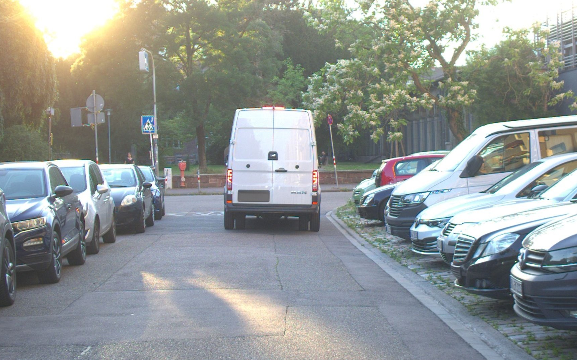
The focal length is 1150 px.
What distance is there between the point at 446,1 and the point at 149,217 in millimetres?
27806

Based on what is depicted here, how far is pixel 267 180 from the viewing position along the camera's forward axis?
23.5 metres

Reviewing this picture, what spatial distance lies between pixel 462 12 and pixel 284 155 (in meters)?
26.8

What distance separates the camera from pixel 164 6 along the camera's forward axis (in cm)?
6741

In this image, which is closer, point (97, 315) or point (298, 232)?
point (97, 315)

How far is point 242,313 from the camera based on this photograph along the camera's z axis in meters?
11.2

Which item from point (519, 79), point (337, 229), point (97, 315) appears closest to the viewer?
point (97, 315)

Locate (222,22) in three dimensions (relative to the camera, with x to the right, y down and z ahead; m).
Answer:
(-3.89, -9.21, 67.73)

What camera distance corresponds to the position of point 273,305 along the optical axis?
39.1 feet

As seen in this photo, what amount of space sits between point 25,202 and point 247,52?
54.9 meters

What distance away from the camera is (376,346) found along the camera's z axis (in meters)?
9.50

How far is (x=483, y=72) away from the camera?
52962mm

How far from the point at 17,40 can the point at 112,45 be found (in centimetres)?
3679

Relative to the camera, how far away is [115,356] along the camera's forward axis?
880cm

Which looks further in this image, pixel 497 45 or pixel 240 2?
pixel 240 2

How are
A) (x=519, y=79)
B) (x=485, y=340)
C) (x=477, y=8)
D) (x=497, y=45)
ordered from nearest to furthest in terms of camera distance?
1. (x=485, y=340)
2. (x=477, y=8)
3. (x=497, y=45)
4. (x=519, y=79)

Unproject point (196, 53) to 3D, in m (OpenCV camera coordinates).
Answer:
(-6.35, -8.72, 79.66)

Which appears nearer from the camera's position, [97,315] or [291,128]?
[97,315]

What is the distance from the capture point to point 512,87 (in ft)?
200

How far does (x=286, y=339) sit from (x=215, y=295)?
3149 millimetres

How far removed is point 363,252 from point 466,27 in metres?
31.7

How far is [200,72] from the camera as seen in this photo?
239 feet

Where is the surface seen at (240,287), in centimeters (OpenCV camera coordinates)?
(-56, 124, 1339)
